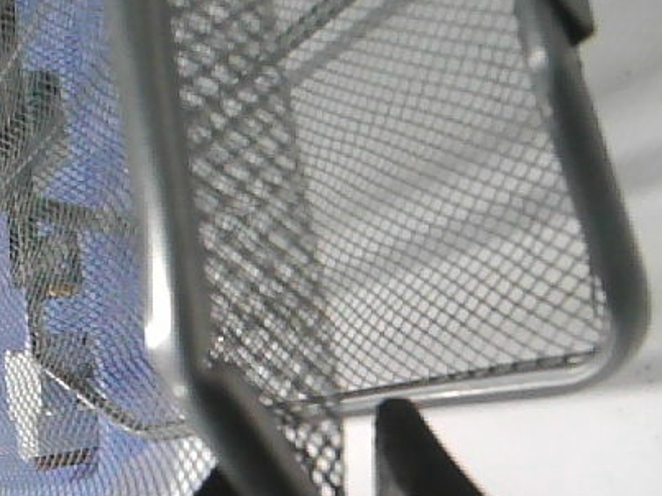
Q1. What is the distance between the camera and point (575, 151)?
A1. 4.1 inches.

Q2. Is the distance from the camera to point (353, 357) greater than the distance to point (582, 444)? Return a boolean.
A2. True

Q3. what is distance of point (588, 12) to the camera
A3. 4.0 inches.

